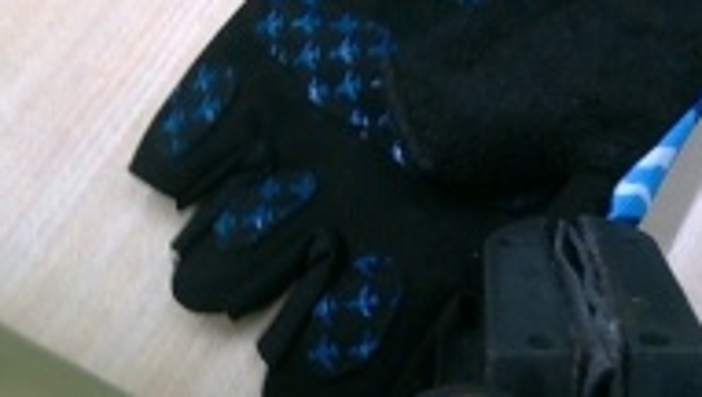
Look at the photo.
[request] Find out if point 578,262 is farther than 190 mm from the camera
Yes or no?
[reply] No.
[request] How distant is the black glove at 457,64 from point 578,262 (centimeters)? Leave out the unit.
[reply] 4.9
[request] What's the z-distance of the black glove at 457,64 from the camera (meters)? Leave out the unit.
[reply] 0.126
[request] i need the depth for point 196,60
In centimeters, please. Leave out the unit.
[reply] 14.9
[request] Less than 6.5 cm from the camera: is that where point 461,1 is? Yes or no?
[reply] No.
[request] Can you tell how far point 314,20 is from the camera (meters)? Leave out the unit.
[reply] 0.143
